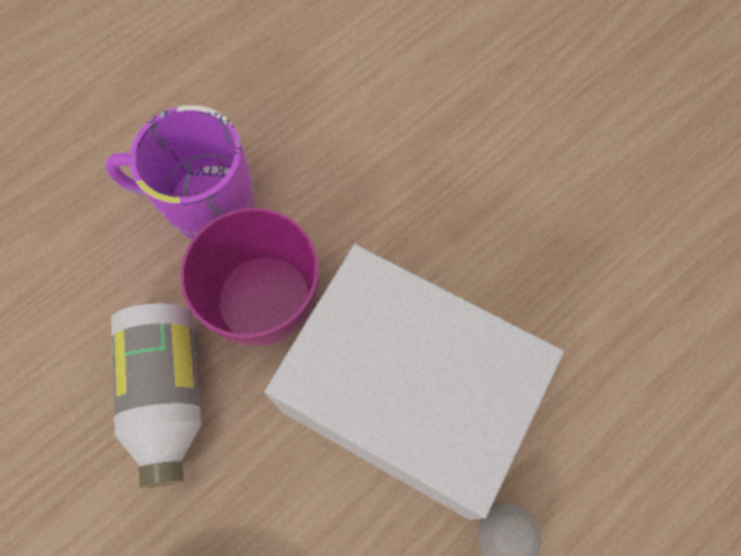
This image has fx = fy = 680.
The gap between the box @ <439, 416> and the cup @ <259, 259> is 1.0 cm.
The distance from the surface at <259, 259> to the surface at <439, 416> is 21.0 cm.
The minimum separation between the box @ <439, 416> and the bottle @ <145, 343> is 5.6 cm.
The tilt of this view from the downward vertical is 20°.
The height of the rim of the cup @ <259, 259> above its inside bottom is 6.4 cm.
